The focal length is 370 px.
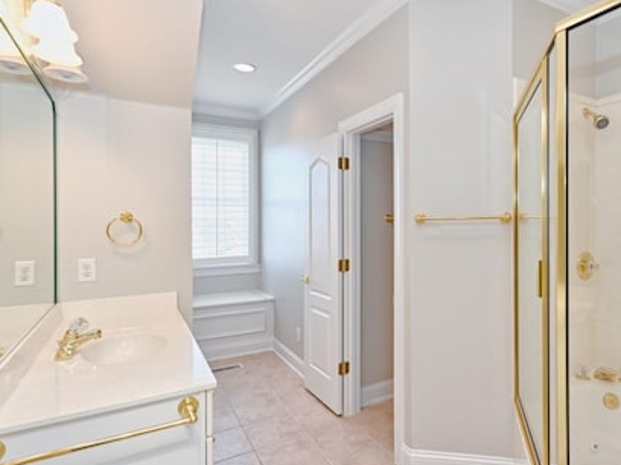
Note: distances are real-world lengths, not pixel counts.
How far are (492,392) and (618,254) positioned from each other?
0.97m

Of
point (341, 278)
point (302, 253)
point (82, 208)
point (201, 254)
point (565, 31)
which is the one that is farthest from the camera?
point (201, 254)

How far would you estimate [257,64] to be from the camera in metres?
3.04

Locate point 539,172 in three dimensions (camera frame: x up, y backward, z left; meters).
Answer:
(0.24, -1.34, -0.92)

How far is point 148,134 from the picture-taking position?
2257 millimetres

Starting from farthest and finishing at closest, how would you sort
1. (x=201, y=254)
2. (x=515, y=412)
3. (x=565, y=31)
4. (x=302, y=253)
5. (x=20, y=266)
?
(x=201, y=254)
(x=302, y=253)
(x=515, y=412)
(x=20, y=266)
(x=565, y=31)

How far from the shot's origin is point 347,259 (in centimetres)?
257

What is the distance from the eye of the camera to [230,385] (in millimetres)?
3289

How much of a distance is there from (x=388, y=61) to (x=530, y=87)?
874 millimetres

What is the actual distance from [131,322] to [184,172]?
0.87m

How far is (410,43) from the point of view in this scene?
189cm

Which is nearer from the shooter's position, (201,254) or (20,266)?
(20,266)

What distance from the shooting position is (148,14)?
1.85m

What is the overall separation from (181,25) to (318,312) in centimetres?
203

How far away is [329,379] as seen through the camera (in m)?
2.75

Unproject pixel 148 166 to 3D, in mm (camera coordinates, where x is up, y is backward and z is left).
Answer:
(383, -2257, 882)

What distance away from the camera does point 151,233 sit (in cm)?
228

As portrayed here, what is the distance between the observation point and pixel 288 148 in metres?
3.56

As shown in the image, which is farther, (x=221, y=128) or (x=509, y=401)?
(x=221, y=128)

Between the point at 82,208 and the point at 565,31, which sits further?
the point at 82,208

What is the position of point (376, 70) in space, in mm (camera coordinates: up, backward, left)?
(999, -2185, -419)

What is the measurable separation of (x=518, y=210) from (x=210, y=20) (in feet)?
7.14

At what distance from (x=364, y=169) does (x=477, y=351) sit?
157 centimetres
